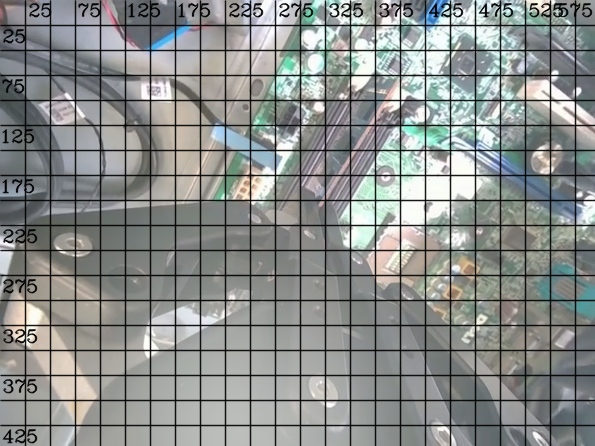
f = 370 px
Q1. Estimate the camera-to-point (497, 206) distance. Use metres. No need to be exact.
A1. 0.23 meters.

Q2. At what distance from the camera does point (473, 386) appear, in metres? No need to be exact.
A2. I'd say 0.09 meters.

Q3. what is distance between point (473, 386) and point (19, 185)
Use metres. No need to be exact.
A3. Looks like 0.22 meters.

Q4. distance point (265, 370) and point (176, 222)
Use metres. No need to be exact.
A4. Close to 0.04 meters.

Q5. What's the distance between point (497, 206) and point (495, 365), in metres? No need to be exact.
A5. It comes to 0.12 meters.

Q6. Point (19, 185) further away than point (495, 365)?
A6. No.

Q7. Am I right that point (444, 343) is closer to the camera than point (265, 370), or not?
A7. No.

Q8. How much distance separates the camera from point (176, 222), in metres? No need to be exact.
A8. Roughly 0.09 meters from the viewpoint.

